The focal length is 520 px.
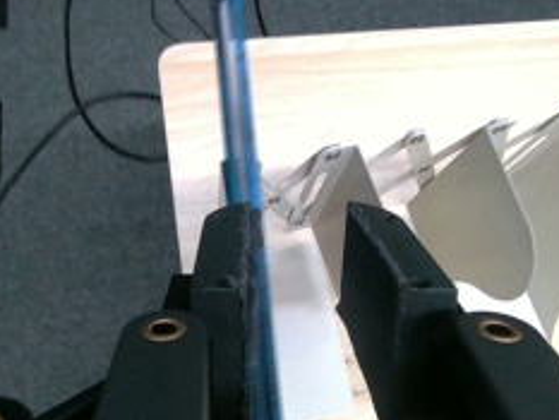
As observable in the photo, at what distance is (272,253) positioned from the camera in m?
0.43

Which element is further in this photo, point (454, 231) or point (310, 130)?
point (310, 130)

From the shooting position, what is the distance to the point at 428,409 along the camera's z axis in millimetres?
80

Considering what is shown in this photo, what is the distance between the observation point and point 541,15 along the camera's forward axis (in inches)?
60.25

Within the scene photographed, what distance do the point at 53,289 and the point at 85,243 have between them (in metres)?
0.11

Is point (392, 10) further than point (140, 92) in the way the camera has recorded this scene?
Yes

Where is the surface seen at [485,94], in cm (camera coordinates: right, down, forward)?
(20.5, -11.5, 52.8)

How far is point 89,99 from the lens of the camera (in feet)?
3.91

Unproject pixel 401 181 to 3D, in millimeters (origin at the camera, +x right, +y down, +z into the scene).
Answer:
(90, -21, 392)

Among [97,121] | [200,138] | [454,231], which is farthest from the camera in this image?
[97,121]

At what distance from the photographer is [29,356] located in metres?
0.96

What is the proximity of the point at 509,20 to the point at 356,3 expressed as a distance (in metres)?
0.45

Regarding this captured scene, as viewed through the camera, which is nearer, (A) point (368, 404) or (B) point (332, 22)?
(A) point (368, 404)

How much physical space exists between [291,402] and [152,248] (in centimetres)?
74.6

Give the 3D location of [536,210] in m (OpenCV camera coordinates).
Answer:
(0.202, 0.000, 0.420)

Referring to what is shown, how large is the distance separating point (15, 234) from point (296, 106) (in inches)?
31.72

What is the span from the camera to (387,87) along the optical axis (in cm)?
51.5

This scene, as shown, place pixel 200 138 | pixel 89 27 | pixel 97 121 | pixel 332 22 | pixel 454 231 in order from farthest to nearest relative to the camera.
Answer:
pixel 332 22, pixel 89 27, pixel 97 121, pixel 200 138, pixel 454 231

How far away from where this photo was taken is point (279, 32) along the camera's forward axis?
4.507 ft

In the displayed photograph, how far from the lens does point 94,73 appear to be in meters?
1.22

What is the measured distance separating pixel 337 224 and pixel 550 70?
0.34 meters

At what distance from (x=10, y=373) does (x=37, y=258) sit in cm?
22.7

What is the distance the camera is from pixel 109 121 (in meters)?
1.18
